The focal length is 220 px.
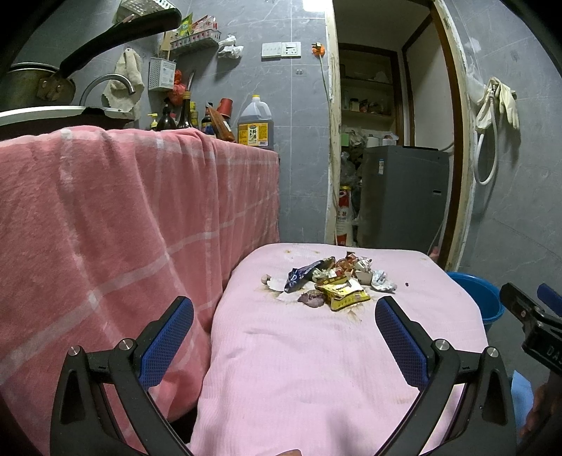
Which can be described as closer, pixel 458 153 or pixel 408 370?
pixel 408 370

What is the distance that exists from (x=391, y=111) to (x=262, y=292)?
2264 mm

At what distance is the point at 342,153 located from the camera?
1723mm

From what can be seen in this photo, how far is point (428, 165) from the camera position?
42.53 inches

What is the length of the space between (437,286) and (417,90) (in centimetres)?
196.6

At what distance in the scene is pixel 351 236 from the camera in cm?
184.7

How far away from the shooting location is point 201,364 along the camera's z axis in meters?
0.211

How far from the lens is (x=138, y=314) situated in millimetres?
138

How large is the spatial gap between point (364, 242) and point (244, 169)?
54.27 inches

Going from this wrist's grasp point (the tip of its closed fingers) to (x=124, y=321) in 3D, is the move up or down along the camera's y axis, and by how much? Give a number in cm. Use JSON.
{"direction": "down", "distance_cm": 3.0}

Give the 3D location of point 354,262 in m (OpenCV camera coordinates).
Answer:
(0.141, 0.051, 0.404)

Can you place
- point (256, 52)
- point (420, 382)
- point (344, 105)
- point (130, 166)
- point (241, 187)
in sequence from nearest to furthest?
point (420, 382), point (130, 166), point (241, 187), point (256, 52), point (344, 105)

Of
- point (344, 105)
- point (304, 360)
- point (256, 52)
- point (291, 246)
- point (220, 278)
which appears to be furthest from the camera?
point (344, 105)

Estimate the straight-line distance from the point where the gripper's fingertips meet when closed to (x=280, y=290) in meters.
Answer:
0.224

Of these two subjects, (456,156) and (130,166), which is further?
(456,156)

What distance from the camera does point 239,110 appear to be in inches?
31.49

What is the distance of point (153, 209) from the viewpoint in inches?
6.76

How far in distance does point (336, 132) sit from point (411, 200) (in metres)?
0.722

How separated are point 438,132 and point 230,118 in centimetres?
145.6

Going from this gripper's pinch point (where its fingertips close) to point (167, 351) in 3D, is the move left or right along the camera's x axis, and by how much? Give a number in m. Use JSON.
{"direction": "left", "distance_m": 0.050}

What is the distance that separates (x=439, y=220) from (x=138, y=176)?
5.158ft

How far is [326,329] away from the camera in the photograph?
0.261 meters

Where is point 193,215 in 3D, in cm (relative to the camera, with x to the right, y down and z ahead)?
(-10.8, -2.5, 24.7)

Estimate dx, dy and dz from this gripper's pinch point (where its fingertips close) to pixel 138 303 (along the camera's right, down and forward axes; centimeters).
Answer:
(-11.5, 1.9, 0.9)

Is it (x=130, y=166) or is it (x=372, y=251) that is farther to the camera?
(x=372, y=251)

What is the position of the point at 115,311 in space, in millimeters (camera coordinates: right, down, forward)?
(-121, 54, 114)

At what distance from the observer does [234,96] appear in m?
0.781
